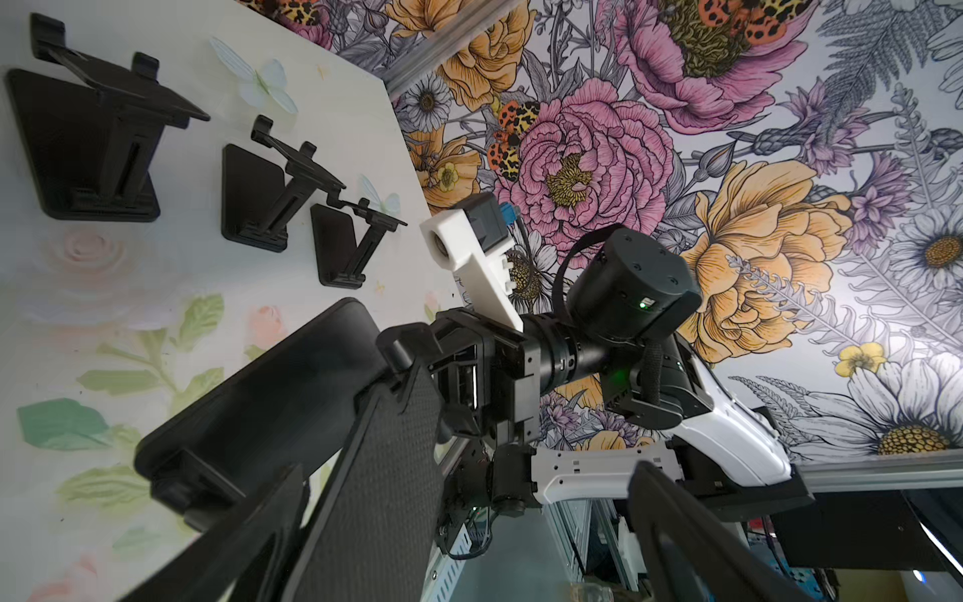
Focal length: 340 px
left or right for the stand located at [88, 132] It's left for the stand located at [88, 132].
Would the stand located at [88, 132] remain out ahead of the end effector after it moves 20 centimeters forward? Yes.
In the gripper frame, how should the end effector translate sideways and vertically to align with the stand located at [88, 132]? It's 33.2 centimeters to the left and 7.1 centimeters up.
